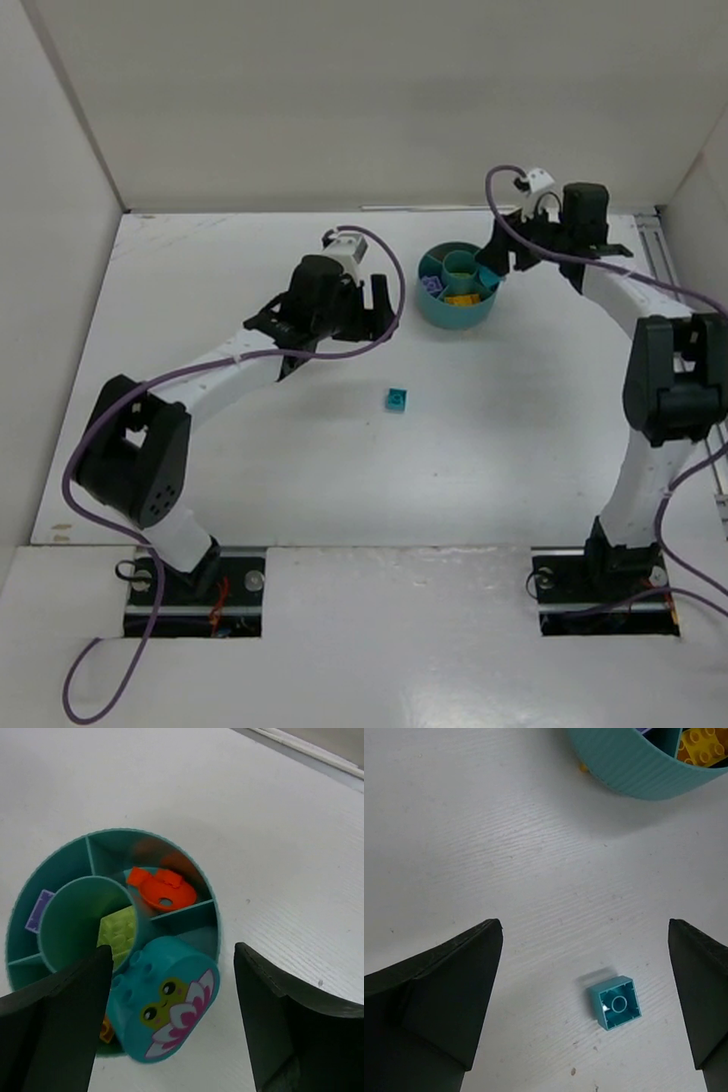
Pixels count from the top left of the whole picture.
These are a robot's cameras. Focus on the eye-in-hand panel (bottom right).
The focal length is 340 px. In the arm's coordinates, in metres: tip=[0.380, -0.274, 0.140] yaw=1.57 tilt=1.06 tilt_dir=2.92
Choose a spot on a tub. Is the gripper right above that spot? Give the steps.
Tub: pixel (662, 773)
Spot straight below the gripper: (530, 929)
Gap right in the image ~ 0.072 m
Gap up in the image ~ 0.104 m
Image right, in the arm's axes = (cos(yaw), sin(yaw)) = (cos(1.57), sin(1.57)) = (0.001, 1.000)
Image up, in the arm's axes = (-sin(yaw), cos(yaw)) = (-1.000, 0.001)
Move = gap right * image right + gap up * image up = 0.072 * (0.001, 1.000) + 0.104 * (-1.000, 0.001) = (-0.104, 0.072) m
New position = tip + move = (0.380, -0.274) + (-0.104, 0.072) = (0.276, -0.202) m
Length of the move = sqrt((-0.104)**2 + 0.072**2) = 0.126 m
Lined up (within 0.02 m)? 0.126 >= 0.02, so no
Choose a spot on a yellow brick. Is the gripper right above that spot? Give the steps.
Yellow brick: pixel (707, 743)
Spot straight below the gripper: (530, 929)
Gap right in the image ~ 0.116 m
Gap up in the image ~ 0.138 m
Image right, in the arm's axes = (cos(yaw), sin(yaw)) = (cos(1.57), sin(1.57)) = (0.001, 1.000)
Image up, in the arm's axes = (-sin(yaw), cos(yaw)) = (-1.000, 0.001)
Move = gap right * image right + gap up * image up = 0.116 * (0.001, 1.000) + 0.138 * (-1.000, 0.001) = (-0.138, 0.116) m
New position = tip + move = (0.380, -0.274) + (-0.138, 0.116) = (0.242, -0.158) m
Length of the move = sqrt((-0.138)**2 + 0.116**2) = 0.180 m
Lined up (within 0.02 m)? 0.180 >= 0.02, so no
